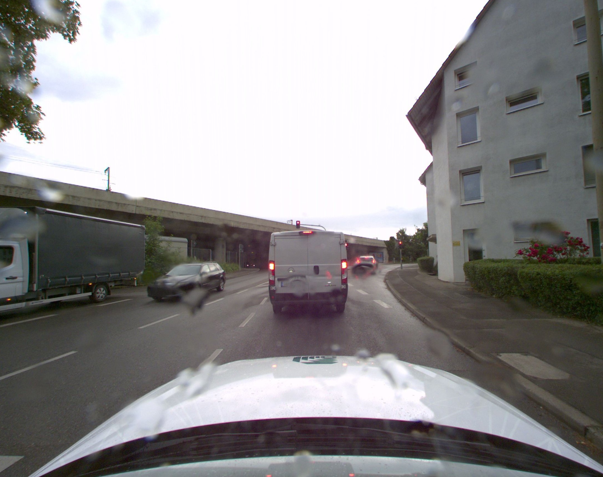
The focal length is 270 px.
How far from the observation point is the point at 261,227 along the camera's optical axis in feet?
129

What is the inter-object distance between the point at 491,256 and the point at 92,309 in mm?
15244

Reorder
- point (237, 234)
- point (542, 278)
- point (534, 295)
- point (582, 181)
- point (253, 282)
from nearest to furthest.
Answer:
1. point (542, 278)
2. point (534, 295)
3. point (582, 181)
4. point (253, 282)
5. point (237, 234)

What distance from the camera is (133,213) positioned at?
2728cm

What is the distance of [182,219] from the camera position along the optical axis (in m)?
30.8

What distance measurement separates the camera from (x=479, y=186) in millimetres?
12108

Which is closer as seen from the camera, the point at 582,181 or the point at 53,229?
the point at 53,229

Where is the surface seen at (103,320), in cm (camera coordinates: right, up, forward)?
(-522, -215, 718)

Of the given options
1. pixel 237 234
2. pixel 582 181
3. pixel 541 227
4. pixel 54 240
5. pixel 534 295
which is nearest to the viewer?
pixel 534 295

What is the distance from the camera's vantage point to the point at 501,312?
19.8 feet

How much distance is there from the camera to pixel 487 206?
11.5m

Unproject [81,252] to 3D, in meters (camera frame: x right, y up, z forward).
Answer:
(-7.76, -0.50, 9.77)

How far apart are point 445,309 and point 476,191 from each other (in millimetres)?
7999

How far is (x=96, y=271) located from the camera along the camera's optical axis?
1044 centimetres

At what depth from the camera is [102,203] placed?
25.5m

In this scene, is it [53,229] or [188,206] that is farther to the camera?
[188,206]

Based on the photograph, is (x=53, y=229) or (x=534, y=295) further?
(x=53, y=229)

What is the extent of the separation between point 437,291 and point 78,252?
13.0 meters

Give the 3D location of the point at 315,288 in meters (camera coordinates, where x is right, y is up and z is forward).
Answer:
(0.38, -1.26, 6.80)

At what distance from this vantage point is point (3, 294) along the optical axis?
7.53 metres

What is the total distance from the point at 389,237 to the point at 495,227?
6487 cm

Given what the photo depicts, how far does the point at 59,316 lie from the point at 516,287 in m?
12.8

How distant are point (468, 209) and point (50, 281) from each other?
16.0 m
